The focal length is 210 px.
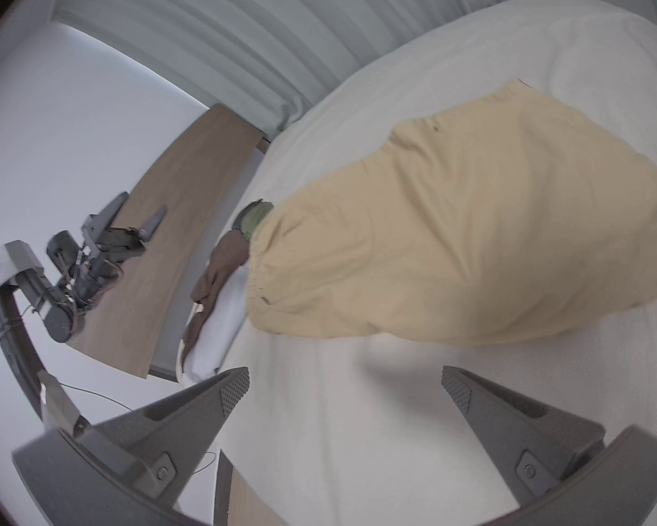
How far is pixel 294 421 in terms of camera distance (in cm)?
19.3

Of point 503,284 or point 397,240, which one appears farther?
point 397,240

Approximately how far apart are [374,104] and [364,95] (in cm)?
15.6

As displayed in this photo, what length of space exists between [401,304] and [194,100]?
1.68 metres

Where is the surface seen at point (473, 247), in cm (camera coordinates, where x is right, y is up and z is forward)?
(10.5, 1.2, 13.1)

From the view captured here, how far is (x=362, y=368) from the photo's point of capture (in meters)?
0.17

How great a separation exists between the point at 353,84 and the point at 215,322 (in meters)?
1.00

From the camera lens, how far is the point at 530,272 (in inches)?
3.87

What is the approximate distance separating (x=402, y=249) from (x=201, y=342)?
0.46 metres

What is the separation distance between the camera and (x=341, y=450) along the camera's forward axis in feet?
0.47

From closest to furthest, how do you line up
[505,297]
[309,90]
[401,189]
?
1. [505,297]
2. [401,189]
3. [309,90]

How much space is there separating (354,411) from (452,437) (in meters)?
0.08

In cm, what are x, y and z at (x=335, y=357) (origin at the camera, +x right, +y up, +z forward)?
(0.7, -9.3, 19.6)

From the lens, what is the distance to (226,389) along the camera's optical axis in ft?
0.24

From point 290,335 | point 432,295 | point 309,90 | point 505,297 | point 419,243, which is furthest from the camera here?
point 309,90

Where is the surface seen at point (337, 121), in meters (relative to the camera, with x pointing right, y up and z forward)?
(0.021, 0.417, 0.547)

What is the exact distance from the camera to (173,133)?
936 millimetres

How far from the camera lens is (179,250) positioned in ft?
2.73

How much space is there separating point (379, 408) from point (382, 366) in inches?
1.37

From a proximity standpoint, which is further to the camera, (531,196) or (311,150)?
(311,150)

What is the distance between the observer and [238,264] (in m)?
0.46

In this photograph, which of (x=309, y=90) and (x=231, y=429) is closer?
(x=231, y=429)

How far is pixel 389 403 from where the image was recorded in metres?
0.14
